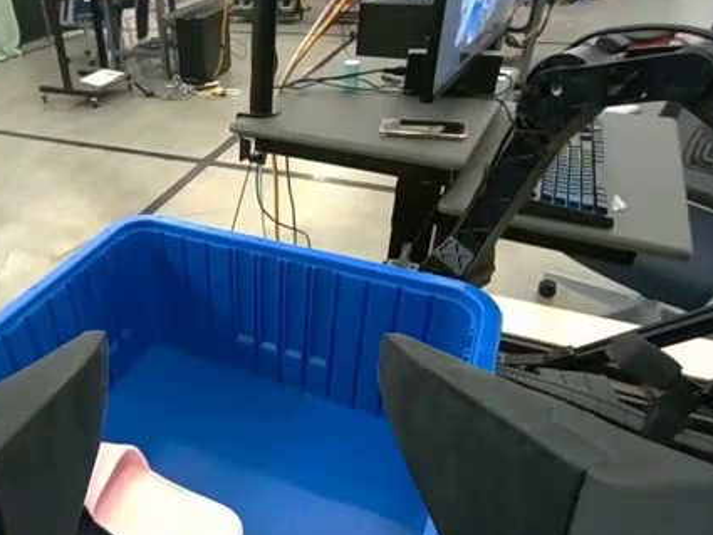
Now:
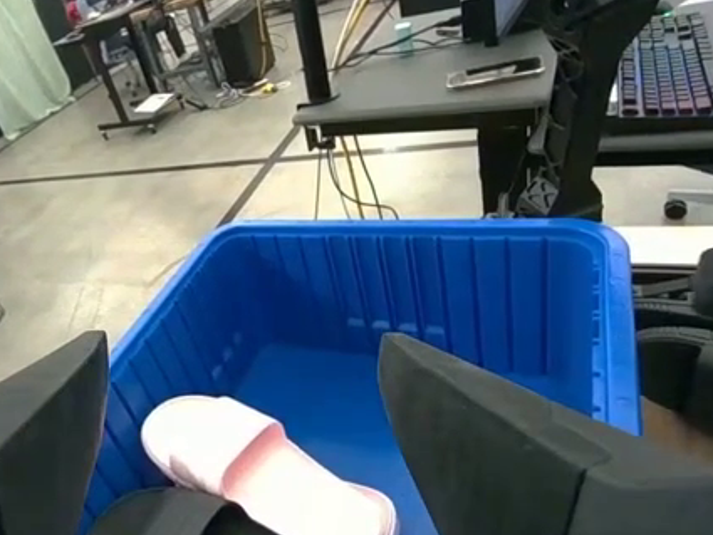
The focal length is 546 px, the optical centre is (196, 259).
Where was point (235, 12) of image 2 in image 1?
[202, 8]
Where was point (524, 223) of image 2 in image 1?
[419, 276]
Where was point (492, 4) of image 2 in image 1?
[434, 63]
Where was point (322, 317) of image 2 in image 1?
[215, 328]
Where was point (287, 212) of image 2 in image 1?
[206, 216]
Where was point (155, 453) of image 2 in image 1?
hidden
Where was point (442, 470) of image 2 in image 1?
on the gripper
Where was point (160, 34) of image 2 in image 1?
[128, 10]
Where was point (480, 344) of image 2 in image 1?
[356, 383]
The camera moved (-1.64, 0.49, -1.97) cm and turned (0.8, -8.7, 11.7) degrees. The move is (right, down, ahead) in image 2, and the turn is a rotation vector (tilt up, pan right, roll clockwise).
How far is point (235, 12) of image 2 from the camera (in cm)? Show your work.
Match in image 1: (202, 8)
Lens distortion: small
With the camera's turn undone = (202, 8) rotated by (-0.8, 8.7, -11.7) degrees = (234, 11)
Disparity in x = 234 − 235 = -1 px, too small to triangulate
Estimated depth ≈ 416.0 cm
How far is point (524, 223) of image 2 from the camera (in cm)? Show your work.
Match in image 1: (419, 276)
Lens distortion: small
With the camera's turn undone = (419, 276) rotated by (-0.8, 8.7, -11.7) degrees = (522, 227)
Disparity in y = 227 − 223 = 4 px, too small to triangulate
Estimated depth ≈ 51.9 cm
